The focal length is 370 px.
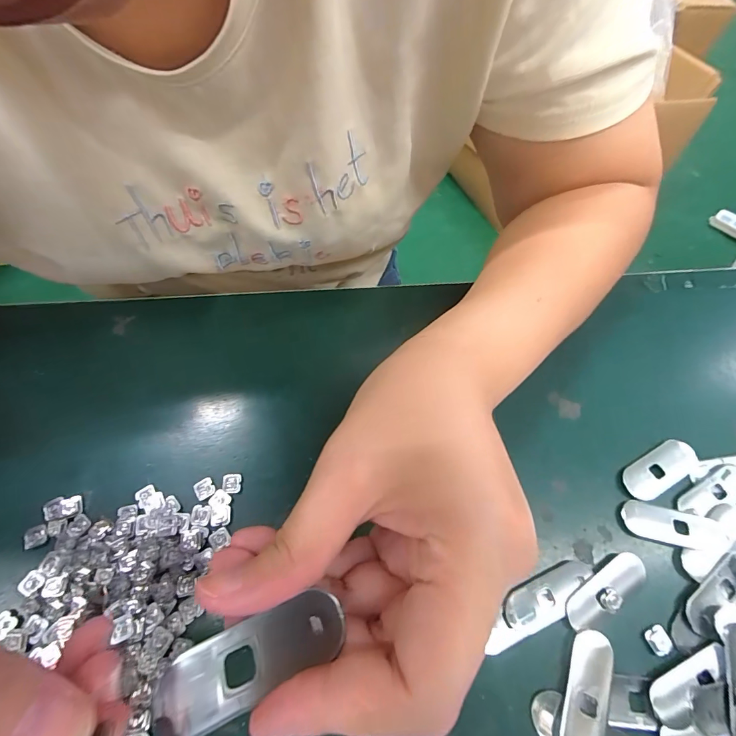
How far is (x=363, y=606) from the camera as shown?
111mm

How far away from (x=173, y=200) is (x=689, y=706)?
359 millimetres

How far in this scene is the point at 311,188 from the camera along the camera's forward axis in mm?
207

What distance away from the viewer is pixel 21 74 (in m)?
0.147

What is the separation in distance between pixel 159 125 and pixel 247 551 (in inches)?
7.84

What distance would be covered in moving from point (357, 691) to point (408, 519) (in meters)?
0.038

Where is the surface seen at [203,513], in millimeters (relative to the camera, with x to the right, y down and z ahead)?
(-89, 78, 197)

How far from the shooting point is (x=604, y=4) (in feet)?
0.550

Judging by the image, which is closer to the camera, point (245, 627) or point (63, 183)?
point (245, 627)

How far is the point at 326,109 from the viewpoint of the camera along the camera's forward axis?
0.588ft

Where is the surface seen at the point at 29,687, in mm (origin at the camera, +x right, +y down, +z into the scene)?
(-67, 64, 72)

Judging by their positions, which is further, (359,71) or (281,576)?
(359,71)

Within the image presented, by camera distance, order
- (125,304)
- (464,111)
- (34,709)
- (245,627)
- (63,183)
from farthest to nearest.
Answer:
(125,304)
(464,111)
(63,183)
(245,627)
(34,709)

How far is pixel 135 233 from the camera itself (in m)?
0.207

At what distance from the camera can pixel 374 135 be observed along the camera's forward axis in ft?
0.681

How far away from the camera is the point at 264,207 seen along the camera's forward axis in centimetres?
22.2

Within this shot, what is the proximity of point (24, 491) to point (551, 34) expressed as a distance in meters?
0.354

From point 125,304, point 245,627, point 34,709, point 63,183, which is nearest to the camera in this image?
point 34,709

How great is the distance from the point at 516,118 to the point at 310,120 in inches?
4.41

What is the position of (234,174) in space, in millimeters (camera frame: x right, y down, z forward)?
(-75, -108, 207)

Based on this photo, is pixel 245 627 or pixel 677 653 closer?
pixel 245 627

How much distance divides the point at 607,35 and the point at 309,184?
0.152 m

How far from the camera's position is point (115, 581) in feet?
0.571
